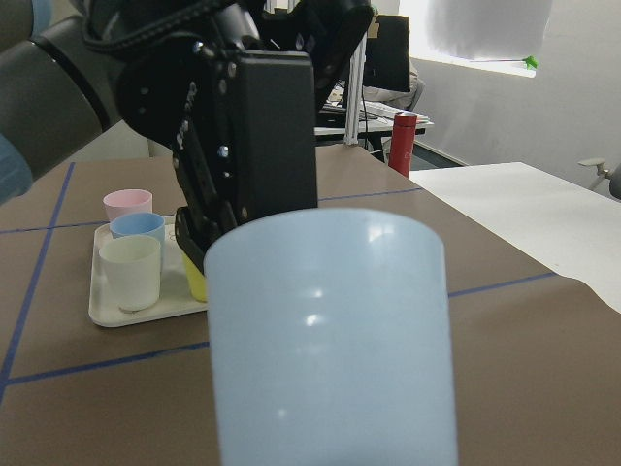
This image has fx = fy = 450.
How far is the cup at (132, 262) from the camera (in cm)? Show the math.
Actual span ≈ 9.9 cm
Edge pixels: (126, 237), (145, 307)
Span in the image = √((145 - 126)² + (307 - 237)²) = 73 px
Depth = focal length · actual span / span in the image = 450 · 9.9 / 73 = 61.0 cm
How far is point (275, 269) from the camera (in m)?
0.129
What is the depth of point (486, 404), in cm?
48.9
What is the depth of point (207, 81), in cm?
19.6
